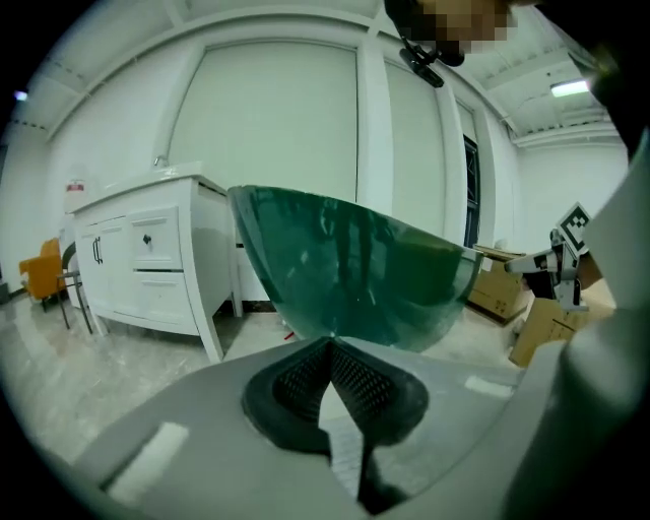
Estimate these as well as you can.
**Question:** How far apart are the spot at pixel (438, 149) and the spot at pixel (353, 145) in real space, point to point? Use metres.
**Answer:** 0.949 metres

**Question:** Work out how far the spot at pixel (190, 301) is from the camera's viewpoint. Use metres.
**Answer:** 0.450 metres

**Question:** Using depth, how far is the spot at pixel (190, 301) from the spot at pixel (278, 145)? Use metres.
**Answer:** 1.092 metres

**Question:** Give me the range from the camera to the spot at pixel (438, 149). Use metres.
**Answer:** 1.141 metres

